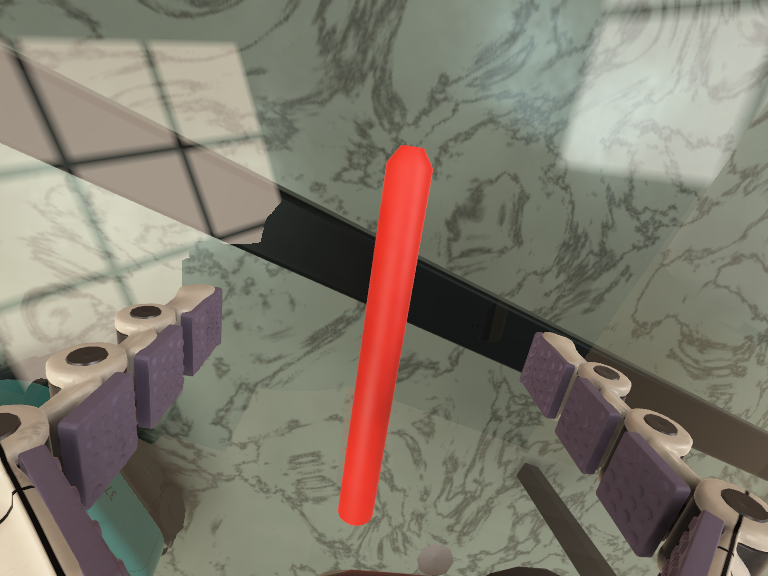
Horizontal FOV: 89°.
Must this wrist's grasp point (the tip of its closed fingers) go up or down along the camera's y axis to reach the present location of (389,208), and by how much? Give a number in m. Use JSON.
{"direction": "up", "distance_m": 0.045}

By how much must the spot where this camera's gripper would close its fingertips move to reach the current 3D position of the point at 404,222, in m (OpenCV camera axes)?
(0.008, -0.040, -0.018)

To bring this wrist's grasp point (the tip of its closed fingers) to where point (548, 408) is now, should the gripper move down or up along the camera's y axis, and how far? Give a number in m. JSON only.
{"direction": "down", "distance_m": 0.023}

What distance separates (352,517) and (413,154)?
14.9cm

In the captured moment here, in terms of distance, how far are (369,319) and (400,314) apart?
1.2 cm

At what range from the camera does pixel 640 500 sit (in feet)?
0.303

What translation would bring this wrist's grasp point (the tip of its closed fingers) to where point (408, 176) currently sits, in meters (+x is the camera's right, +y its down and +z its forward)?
(0.009, -0.054, -0.022)

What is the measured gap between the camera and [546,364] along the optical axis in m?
0.139

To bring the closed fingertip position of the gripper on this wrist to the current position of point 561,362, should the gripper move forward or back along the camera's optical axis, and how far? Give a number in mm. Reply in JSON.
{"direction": "back", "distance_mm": 18}

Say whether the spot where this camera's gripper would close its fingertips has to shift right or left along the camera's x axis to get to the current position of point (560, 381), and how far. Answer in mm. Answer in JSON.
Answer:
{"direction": "right", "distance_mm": 60}

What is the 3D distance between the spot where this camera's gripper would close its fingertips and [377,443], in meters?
0.046

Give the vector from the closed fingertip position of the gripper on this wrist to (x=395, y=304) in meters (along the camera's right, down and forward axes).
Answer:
(0.006, -0.012, -0.009)

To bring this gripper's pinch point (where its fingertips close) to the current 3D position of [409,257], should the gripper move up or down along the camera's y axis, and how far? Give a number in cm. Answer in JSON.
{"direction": "up", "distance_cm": 2.9}

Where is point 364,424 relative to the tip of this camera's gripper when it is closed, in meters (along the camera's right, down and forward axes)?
(-0.006, 0.036, 0.006)

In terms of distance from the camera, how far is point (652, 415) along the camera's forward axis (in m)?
0.106

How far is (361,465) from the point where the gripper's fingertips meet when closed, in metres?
0.056

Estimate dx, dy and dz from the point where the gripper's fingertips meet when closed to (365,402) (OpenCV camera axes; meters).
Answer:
(-0.006, 0.026, 0.004)

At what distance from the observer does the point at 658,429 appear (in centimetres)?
10.0

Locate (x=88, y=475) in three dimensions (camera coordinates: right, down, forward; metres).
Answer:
(-0.059, 0.037, 0.078)
